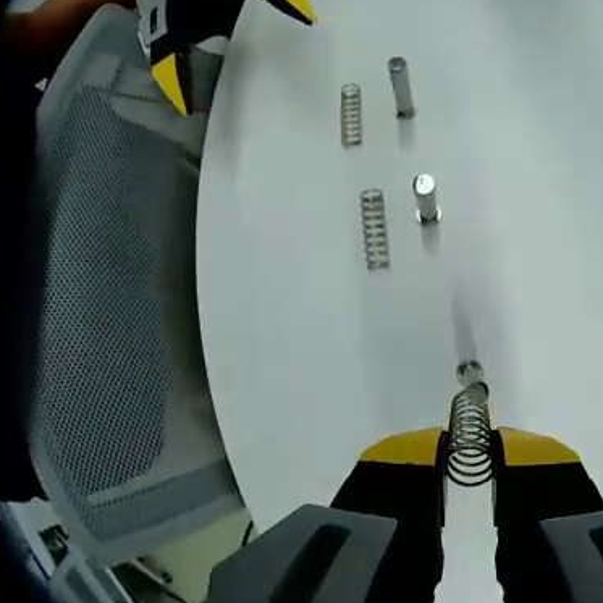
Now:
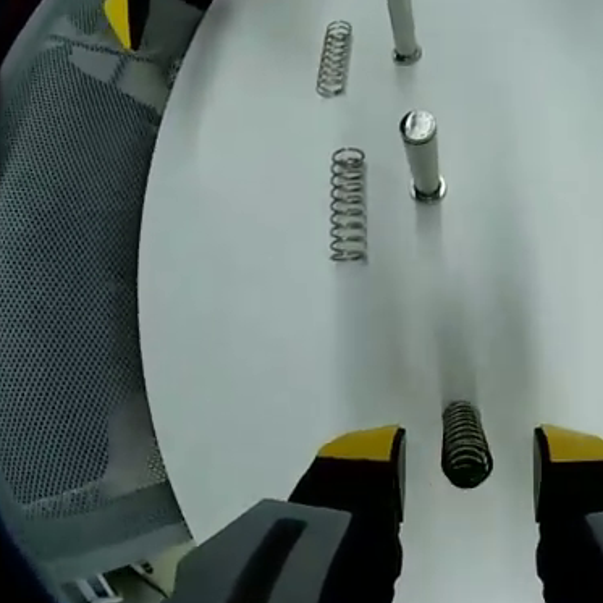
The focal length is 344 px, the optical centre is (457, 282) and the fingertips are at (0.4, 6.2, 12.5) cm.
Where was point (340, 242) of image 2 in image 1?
[368, 260]
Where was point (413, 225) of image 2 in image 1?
[419, 244]
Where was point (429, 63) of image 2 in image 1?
[424, 114]
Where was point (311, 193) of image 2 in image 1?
[339, 223]
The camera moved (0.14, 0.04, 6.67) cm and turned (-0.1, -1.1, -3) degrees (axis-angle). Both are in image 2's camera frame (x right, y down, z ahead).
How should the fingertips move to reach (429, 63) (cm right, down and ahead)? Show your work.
Match in image 1: (424, 114)
Lens distortion: too large to triangulate
Depth ≈ 16.4 cm
Right of the camera ≈ -1.6 cm
Down from the camera ≈ -12.3 cm
From the fingertips = (right, down, depth) − fingertips = (-1.6, -12.3, 16.4) − (0.4, 6.2, 12.5) = (-2.0, -18.5, 3.9) cm
Between the fingers? no
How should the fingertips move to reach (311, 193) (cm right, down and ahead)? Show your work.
Match in image 1: (339, 223)
Lens distortion: too large to triangulate
Depth ≈ 15.5 cm
Right of the camera ≈ -7.3 cm
Down from the camera ≈ -4.4 cm
From the fingertips = (right, down, depth) − fingertips = (-7.3, -4.4, 15.5) − (0.4, 6.2, 12.5) = (-7.7, -10.6, 3.0) cm
Between the fingers? no
